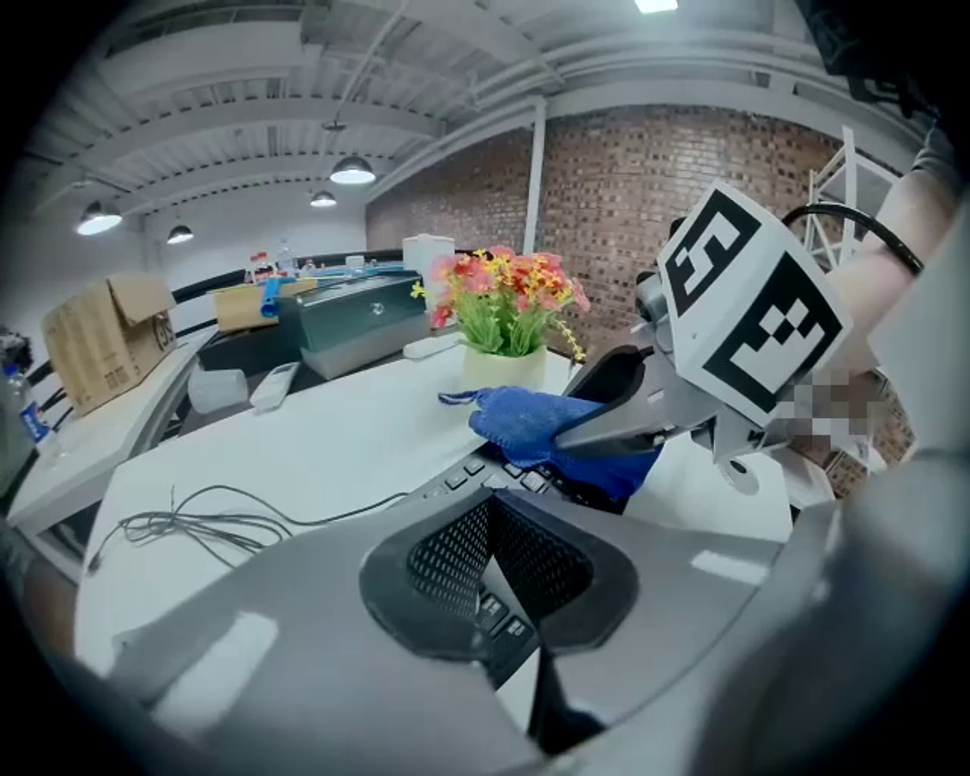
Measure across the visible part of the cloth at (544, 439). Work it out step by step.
Actual size ~ 6.3 cm
Edge pixels: (534, 468), (559, 396)
Size in the image = sqrt((559 - 534)**2 + (468 - 396)**2) = 76 px
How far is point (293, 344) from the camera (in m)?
0.360
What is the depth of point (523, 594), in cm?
7.7
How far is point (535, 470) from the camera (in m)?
0.181
